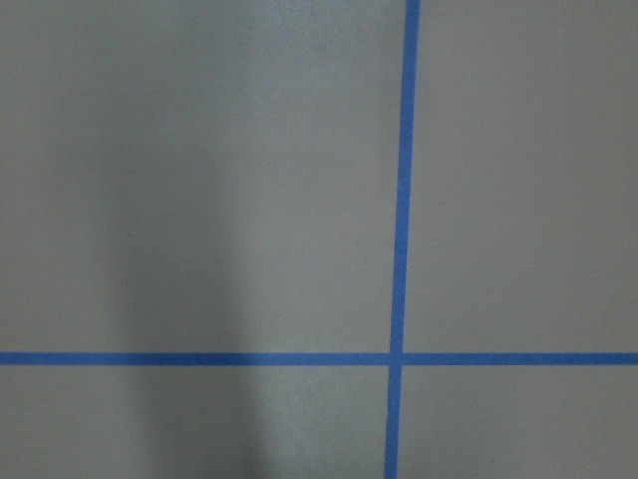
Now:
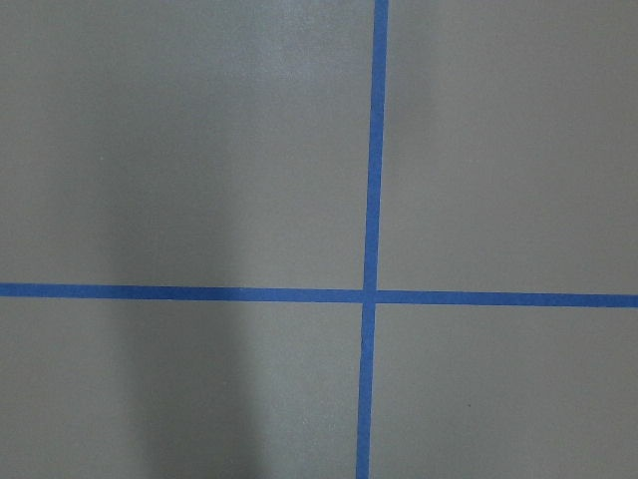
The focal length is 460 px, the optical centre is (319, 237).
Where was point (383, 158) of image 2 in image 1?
[408, 225]
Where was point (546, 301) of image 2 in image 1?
[567, 361]
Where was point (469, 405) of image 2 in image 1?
[491, 461]
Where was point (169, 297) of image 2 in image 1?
[201, 363]
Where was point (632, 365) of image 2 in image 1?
out of view
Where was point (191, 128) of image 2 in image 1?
[221, 199]
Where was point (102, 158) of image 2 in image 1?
[134, 230]
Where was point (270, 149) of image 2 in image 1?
[298, 218]
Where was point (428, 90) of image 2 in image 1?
[452, 159]
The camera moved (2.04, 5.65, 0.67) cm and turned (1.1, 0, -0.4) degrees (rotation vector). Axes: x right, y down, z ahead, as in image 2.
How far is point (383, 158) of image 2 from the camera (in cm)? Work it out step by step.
In image 1: (408, 225)
Lens distortion: small
With the camera's turn undone = (408, 225) rotated by (-1.1, 0, 0.4) degrees = (408, 234)
Parallax in y = 234 − 158 = 76 px
Pixels from centre = 234 − 237 = -3 px
Depth = (focal length × move down − pixels from centre × move ahead) / parallax = (460 × 5.65 − (-3) × 0.67) / 76 = (2599 − (-2.01)) / 76 = 2601.01 / 76 = 34.2 cm
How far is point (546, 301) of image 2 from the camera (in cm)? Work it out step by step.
In image 1: (567, 361)
Lens distortion: small
With the camera's turn undone = (567, 361) rotated by (-1.1, 0, 0.4) degrees = (567, 372)
Parallax in y = 372 − 301 = 71 px
Pixels from centre = 372 − 237 = 135 px
Depth = (focal length × move down − pixels from centre × move ahead) / parallax = (460 × 5.65 − 135 × 0.67) / 71 = (2599 − 90.45) / 71 = 2508.55 / 71 = 35.3 cm
